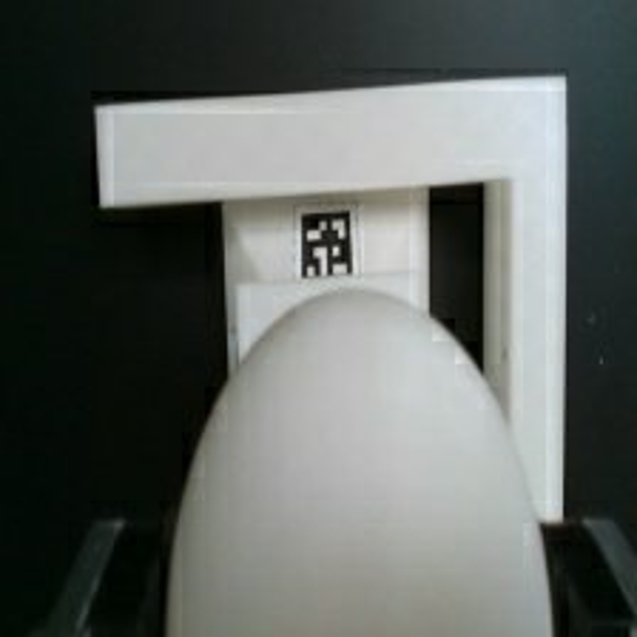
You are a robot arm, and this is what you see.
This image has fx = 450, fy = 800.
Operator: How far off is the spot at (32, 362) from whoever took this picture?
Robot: 7.7 in.
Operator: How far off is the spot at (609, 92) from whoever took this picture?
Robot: 7.3 in.
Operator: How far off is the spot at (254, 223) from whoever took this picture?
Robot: 6.8 in.
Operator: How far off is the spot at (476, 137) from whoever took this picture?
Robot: 6.1 in.
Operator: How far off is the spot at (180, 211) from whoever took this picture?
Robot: 7.5 in.
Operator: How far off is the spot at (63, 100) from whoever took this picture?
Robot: 7.4 in.
